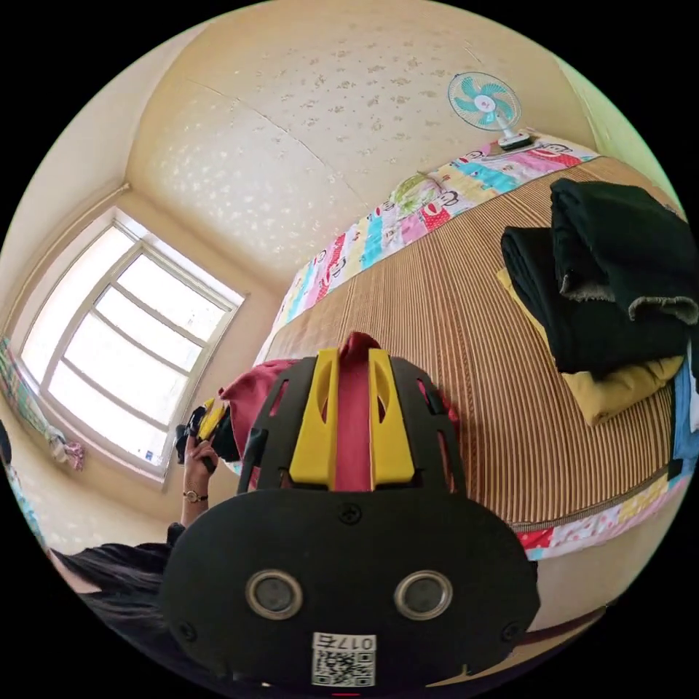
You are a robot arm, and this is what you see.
farther from viewpoint the surface at (x=451, y=341) vs the surface at (x=255, y=321): The surface at (x=255, y=321)
which farther the surface at (x=503, y=321) or the surface at (x=378, y=537): The surface at (x=503, y=321)
true distance the surface at (x=503, y=321) to the surface at (x=255, y=321): 169.2 cm
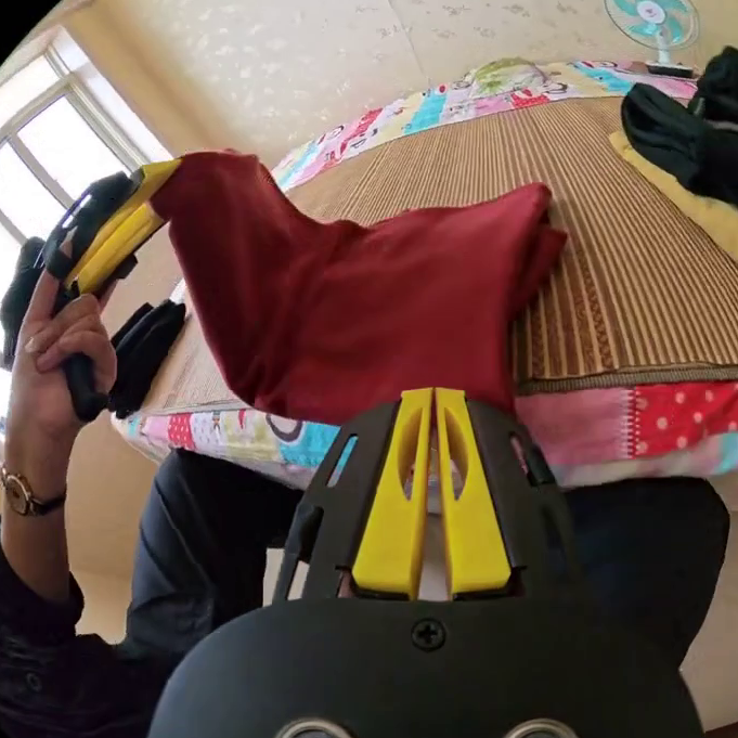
farther from viewpoint the surface at (x=493, y=165) vs the surface at (x=505, y=528): The surface at (x=493, y=165)
which farther the surface at (x=340, y=513) or the surface at (x=549, y=605): The surface at (x=340, y=513)
true distance the surface at (x=423, y=141) to the surface at (x=505, y=528): 75.6 cm
